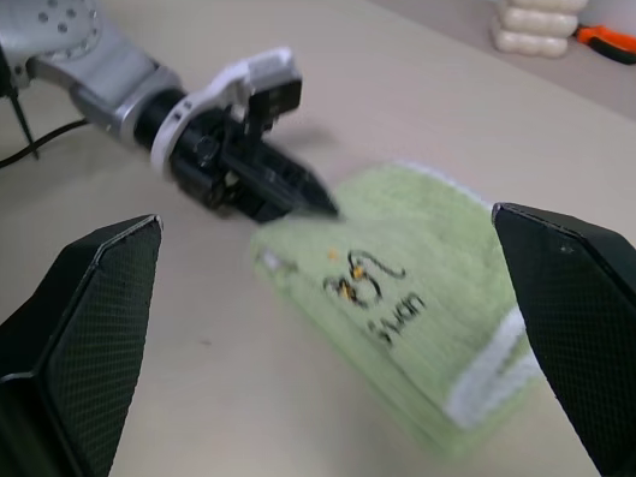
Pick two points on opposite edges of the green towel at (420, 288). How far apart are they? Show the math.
True size ~ 16.7 cm
Edges: (337, 200), (522, 396)
Size in pixels = sqrt((522 - 337)**2 + (396 - 200)**2) = 270 px
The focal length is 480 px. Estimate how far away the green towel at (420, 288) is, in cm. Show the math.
Depth = focal length * true size / size in pixels = 480 * 16.7 / 270 = 29.7 cm
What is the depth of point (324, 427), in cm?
22.2
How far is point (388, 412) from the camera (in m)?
0.228
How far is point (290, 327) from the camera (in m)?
0.265
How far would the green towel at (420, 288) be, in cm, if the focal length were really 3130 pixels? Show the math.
Depth = focal length * true size / size in pixels = 3130 * 16.7 / 270 = 193.6 cm
